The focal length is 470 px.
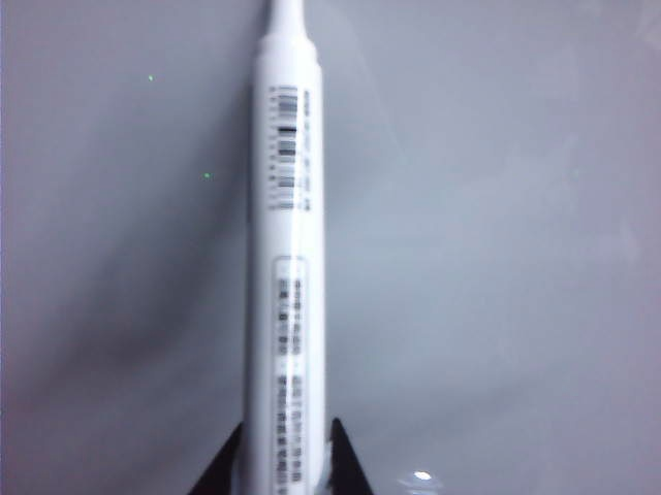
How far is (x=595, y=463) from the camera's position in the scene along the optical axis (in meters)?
0.18

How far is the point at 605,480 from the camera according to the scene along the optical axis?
177mm

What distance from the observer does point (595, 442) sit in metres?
0.18
